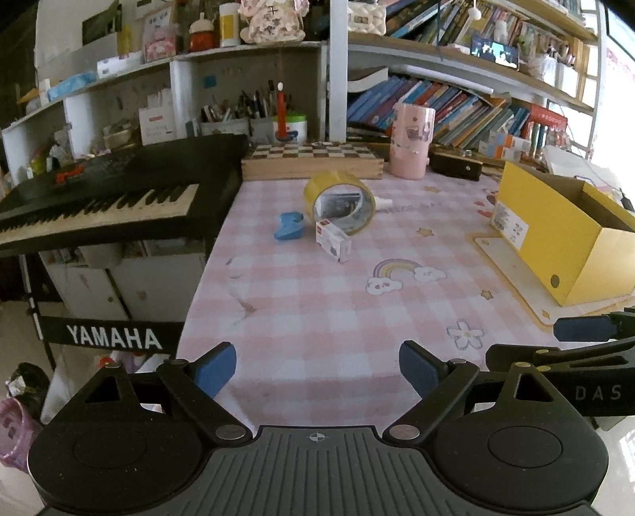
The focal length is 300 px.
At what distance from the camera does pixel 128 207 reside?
0.457 metres

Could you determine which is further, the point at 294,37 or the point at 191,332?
the point at 294,37

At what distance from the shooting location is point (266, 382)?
22.2cm

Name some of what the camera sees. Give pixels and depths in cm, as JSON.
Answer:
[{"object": "Yamaha keyboard", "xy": [107, 199], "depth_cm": 49.1}, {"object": "pink cup", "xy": [411, 139], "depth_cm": 54.4}, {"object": "chessboard box", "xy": [312, 161], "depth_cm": 54.9}, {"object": "yellow tape roll", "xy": [339, 201], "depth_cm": 42.0}, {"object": "small white carton", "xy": [333, 240], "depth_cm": 34.0}]

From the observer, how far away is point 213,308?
28.2 cm

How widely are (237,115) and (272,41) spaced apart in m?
0.285

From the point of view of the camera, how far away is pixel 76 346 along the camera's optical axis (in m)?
0.735

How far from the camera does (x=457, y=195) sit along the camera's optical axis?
1.785ft

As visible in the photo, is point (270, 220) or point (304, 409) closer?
point (304, 409)

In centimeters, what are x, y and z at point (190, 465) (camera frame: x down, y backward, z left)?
(3.9, -4.6, 2.6)

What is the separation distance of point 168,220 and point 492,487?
0.497 meters

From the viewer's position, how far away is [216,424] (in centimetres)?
6.2

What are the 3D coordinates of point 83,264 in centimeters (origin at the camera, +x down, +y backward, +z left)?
(-3.2, -84.6, 87.3)

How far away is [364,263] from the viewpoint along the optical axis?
13.53 inches

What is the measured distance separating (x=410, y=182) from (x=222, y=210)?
377 mm

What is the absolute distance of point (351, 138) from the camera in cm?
68.7

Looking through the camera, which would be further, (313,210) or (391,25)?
(391,25)

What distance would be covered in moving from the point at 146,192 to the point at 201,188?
13.6 centimetres
